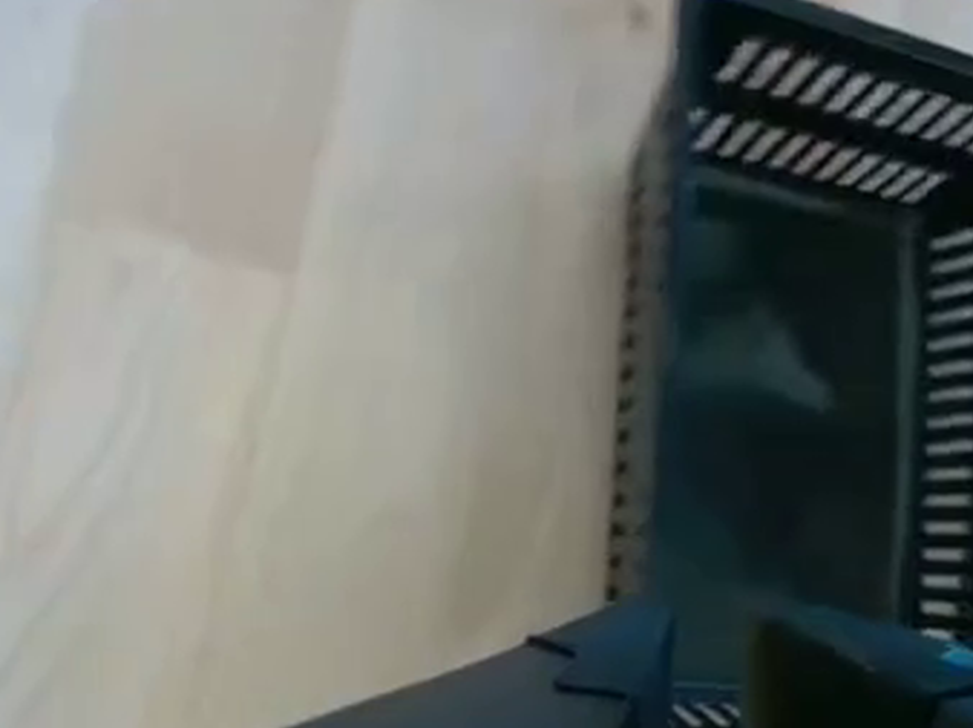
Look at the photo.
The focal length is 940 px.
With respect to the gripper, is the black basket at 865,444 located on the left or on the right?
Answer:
That's right.
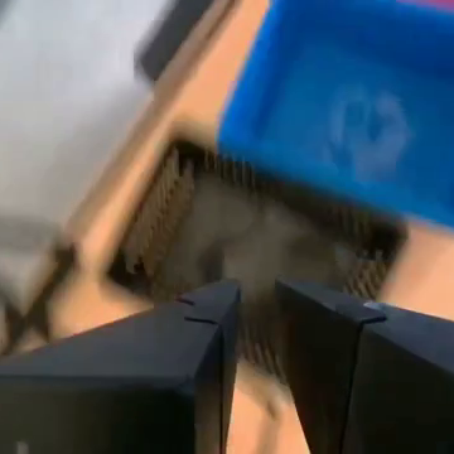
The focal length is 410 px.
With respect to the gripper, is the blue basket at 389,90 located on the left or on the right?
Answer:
That's right.
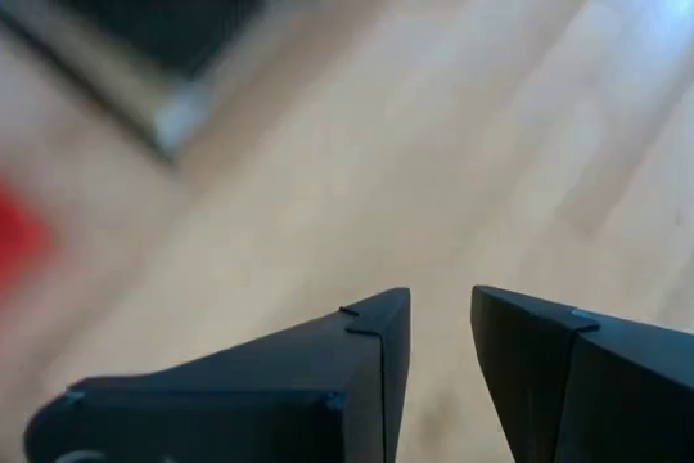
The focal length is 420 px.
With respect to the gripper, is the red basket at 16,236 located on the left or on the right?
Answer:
That's left.
